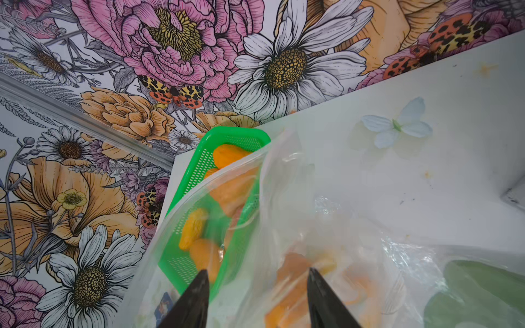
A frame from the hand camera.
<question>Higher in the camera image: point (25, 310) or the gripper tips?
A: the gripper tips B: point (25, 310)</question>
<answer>A: the gripper tips</answer>
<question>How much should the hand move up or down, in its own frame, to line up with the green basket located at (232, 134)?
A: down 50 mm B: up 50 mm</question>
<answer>A: down 50 mm</answer>
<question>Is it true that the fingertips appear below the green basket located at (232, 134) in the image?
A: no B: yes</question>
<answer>B: yes</answer>
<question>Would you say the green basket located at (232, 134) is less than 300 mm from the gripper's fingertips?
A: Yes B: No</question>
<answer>B: No</answer>
